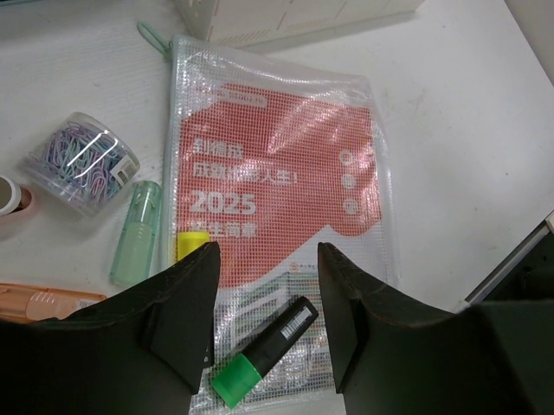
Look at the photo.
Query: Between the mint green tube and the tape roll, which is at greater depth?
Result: the mint green tube
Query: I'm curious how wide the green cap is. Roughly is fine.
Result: 3 centimeters
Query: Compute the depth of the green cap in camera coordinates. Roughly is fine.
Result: 26 centimeters
